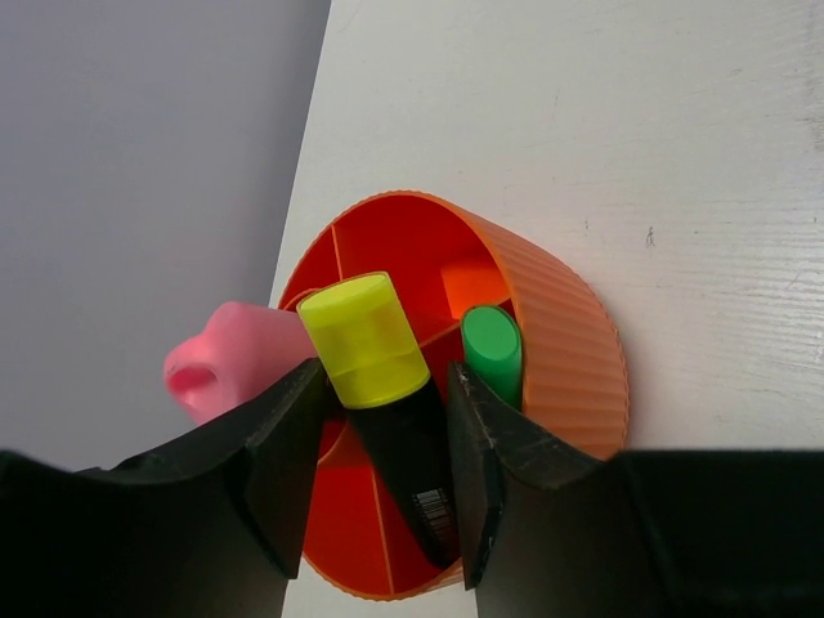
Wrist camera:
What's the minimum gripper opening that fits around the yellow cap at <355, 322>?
2.5 cm.
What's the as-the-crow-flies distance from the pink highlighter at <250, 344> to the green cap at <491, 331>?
6.9 cm.
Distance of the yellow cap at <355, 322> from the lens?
13.0 cm.
